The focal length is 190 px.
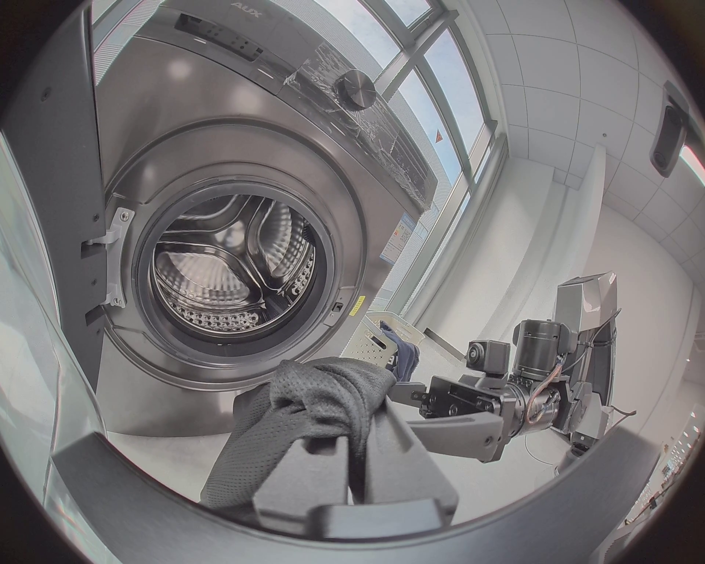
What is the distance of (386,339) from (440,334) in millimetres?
1813

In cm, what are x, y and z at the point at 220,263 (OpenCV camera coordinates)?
(-36.9, -5.3, 46.8)

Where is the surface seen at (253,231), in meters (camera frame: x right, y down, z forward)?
(-0.271, -0.137, 0.479)

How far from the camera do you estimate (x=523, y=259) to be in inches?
70.04

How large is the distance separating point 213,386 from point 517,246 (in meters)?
2.734

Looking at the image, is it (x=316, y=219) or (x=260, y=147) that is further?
(x=316, y=219)

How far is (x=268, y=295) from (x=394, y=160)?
538mm

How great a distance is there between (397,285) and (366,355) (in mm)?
1492

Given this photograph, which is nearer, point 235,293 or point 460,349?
point 235,293

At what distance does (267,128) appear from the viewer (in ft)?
0.578

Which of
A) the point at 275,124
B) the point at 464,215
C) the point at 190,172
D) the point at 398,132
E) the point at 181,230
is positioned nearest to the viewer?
the point at 190,172

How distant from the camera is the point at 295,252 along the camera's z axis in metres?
0.599

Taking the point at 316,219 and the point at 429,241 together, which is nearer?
the point at 316,219

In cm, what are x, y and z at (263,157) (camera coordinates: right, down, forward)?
(-10.9, -15.4, 19.7)

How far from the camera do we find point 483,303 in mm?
1958

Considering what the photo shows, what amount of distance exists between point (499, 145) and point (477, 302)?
79.18 inches

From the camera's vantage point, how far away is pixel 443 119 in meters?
1.262

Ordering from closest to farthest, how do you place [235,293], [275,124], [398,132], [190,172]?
[190,172]
[275,124]
[398,132]
[235,293]

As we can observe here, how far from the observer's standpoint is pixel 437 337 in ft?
7.134

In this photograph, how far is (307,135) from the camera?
0.204 m

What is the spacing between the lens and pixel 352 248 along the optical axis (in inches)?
13.95

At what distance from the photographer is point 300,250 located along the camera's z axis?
23.48 inches

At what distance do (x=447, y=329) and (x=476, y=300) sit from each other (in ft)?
1.593
